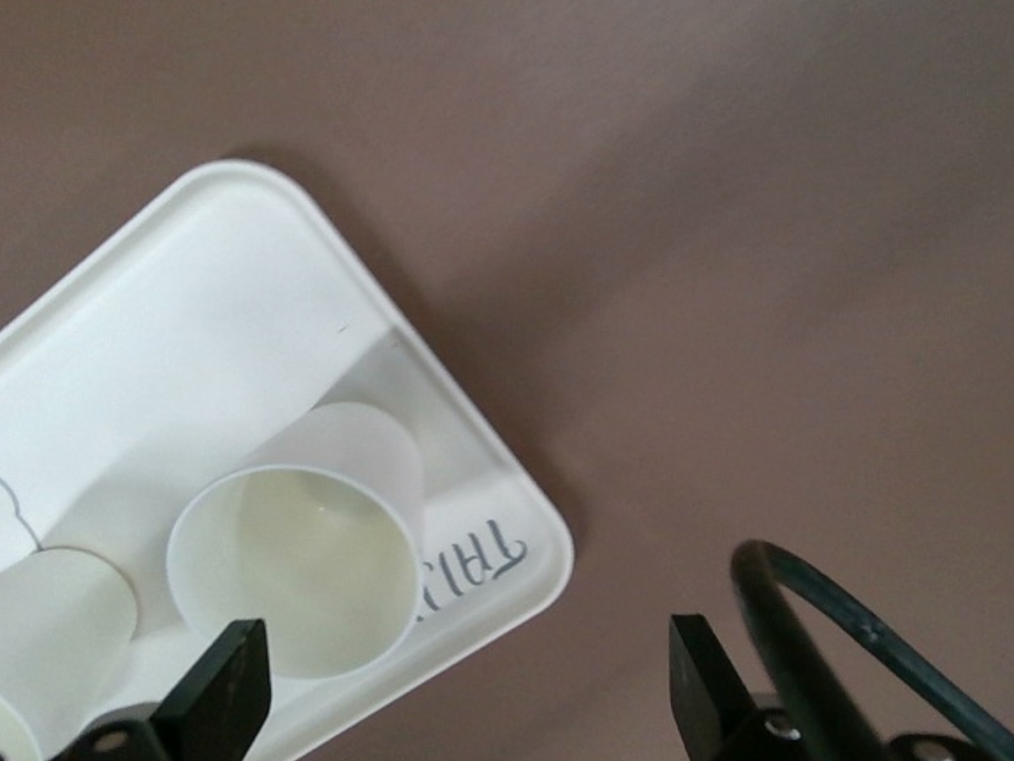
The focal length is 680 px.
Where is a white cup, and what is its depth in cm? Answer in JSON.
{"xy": [303, 538], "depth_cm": 28.8}
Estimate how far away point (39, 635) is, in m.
0.246
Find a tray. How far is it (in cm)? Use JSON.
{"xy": [224, 314], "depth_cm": 26.2}
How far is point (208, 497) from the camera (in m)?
0.210
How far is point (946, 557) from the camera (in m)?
0.301
